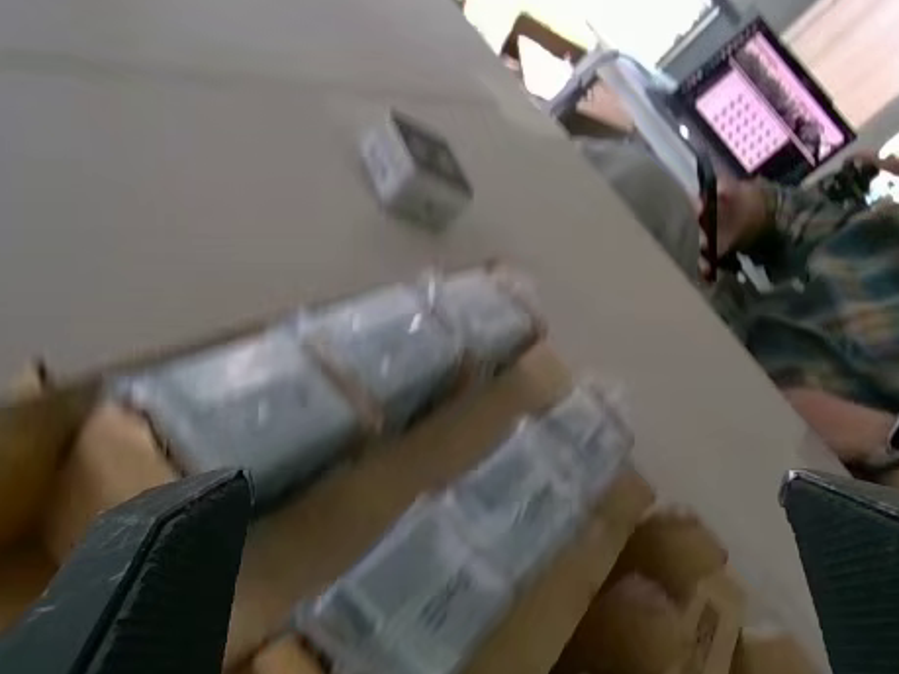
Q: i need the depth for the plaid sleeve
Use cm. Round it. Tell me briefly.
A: 89 cm.
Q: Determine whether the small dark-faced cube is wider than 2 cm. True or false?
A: True.
